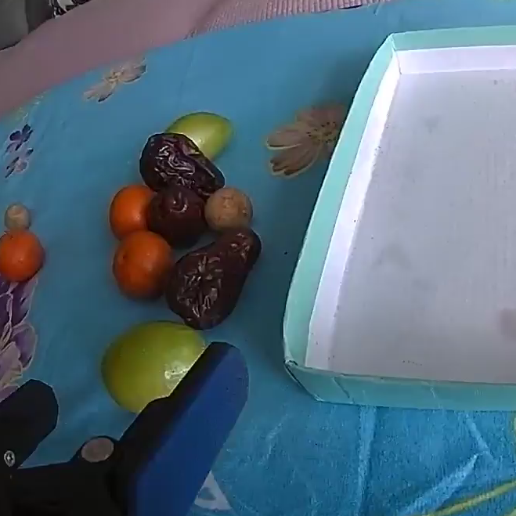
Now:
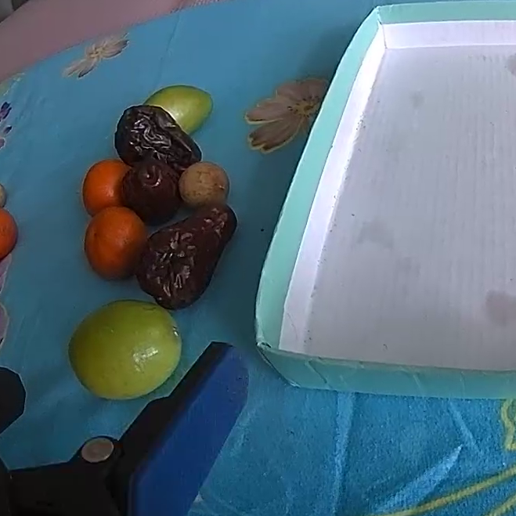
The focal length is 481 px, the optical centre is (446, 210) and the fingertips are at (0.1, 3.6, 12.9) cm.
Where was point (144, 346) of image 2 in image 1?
[175, 364]
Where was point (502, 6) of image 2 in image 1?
[513, 31]
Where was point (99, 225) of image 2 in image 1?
[128, 248]
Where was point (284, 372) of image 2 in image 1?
[309, 387]
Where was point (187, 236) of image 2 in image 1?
[214, 260]
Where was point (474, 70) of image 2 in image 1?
[486, 95]
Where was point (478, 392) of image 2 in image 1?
[492, 404]
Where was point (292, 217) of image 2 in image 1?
[315, 241]
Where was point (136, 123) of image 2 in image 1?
[161, 150]
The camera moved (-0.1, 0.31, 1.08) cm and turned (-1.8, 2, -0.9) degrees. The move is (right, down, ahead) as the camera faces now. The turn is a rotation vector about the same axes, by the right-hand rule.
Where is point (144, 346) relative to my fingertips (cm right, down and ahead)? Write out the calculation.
Match in image 1: (175, 364)
Lens distortion: too large to triangulate
Depth by eye ≈ 15.0 cm
Right of the camera ≈ -11.4 cm
Down from the camera ≈ 5.1 cm
From the fingertips = (right, down, depth) − fingertips = (-11.4, 5.1, 15.0) − (0.1, 3.6, 12.9) = (-11.5, 1.5, 2.1) cm
Between the fingers? no
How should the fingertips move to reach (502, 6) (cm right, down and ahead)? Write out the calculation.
Match in image 1: (513, 31)
Lens distortion: too large to triangulate
Depth by eye ≈ 28.2 cm
Right of the camera ≈ 3.5 cm
Down from the camera ≈ -12.8 cm
From the fingertips = (right, down, depth) − fingertips = (3.5, -12.8, 28.2) − (0.1, 3.6, 12.9) = (3.4, -16.4, 15.3) cm
Between the fingers? no
